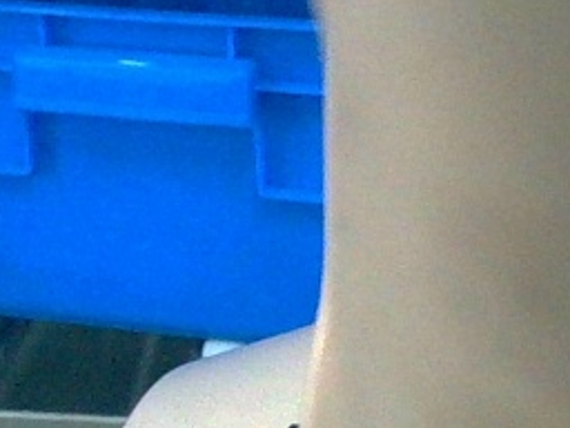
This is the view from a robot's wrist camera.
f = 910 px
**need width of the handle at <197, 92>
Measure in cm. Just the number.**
2.6

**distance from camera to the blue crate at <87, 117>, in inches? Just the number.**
15.2

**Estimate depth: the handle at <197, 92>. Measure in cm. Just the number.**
35.4

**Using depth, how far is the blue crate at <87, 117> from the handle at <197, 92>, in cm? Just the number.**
6.1

